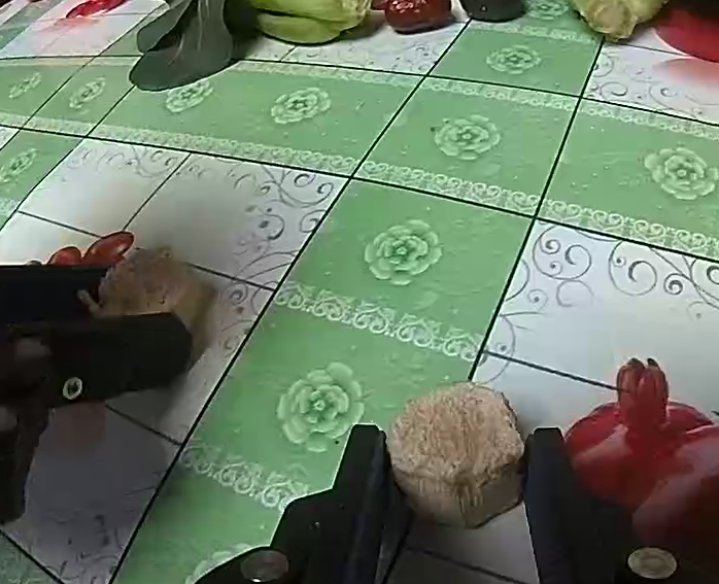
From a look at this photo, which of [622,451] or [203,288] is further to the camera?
[203,288]

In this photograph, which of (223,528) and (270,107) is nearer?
(223,528)

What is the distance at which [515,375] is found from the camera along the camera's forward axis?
0.14 m

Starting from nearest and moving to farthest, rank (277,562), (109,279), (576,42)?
(277,562)
(109,279)
(576,42)

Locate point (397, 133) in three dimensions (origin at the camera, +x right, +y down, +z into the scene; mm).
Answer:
(12, -53, 206)

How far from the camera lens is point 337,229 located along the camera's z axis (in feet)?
0.60

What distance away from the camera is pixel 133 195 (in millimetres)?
215

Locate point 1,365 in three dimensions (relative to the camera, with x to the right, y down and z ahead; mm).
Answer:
(-67, 13, 103)

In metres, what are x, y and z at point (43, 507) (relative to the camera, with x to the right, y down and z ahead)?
(-0.084, 0.055, 0.144)

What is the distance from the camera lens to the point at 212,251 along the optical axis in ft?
0.62

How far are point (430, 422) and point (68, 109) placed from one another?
24.9cm

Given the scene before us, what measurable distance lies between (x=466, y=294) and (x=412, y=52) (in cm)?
12.7

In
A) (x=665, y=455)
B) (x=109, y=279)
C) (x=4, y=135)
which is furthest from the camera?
(x=4, y=135)

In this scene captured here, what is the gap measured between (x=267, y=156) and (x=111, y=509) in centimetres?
12.6

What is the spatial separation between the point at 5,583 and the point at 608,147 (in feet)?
0.70

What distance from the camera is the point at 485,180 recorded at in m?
0.18

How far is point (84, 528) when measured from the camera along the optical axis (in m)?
0.14

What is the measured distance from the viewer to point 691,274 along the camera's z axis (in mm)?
148

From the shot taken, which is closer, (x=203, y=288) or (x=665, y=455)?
(x=665, y=455)

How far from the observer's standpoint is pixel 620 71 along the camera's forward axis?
209 mm

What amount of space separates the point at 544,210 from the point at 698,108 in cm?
7.7

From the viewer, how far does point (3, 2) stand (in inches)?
17.76

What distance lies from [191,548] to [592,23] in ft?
0.72
